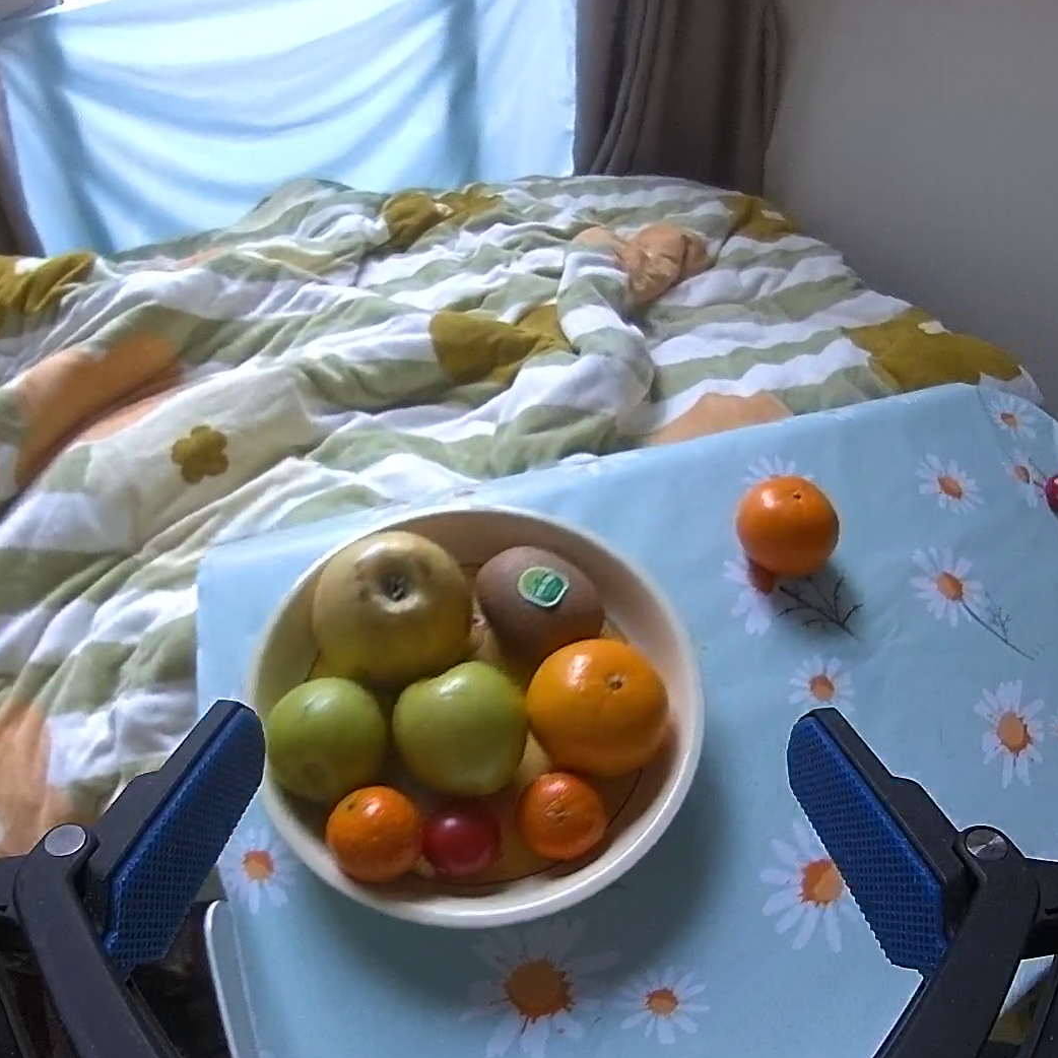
In the picture, is moving to the small green fruit seen at (327,726) from the centre a move away from or towards the left edge?
Towards

If this photo were mirrored left-to-right, would the orange seen at (597,704) then appear to the left of the small green fruit seen at (327,726)?
Yes

